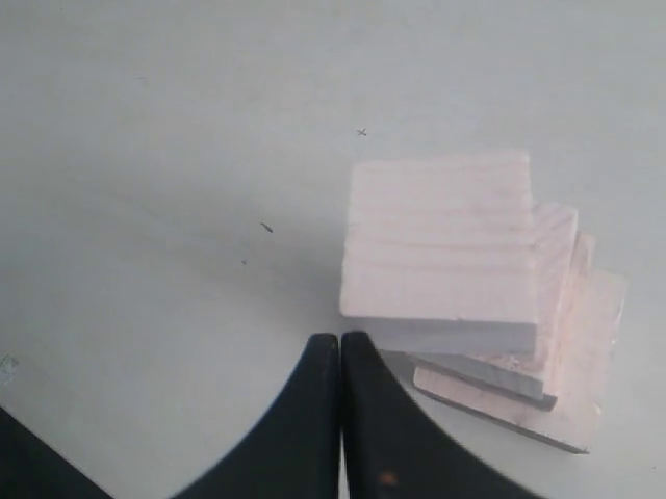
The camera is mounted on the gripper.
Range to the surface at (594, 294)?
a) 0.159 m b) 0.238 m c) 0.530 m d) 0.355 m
b) 0.238 m
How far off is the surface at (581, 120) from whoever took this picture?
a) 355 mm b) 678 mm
a) 355 mm
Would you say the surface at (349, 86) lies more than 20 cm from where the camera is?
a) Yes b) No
a) Yes
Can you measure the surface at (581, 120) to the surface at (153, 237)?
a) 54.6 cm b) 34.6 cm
b) 34.6 cm
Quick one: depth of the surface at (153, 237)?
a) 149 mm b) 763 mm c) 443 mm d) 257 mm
c) 443 mm
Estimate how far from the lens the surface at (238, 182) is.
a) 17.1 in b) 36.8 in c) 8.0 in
a) 17.1 in
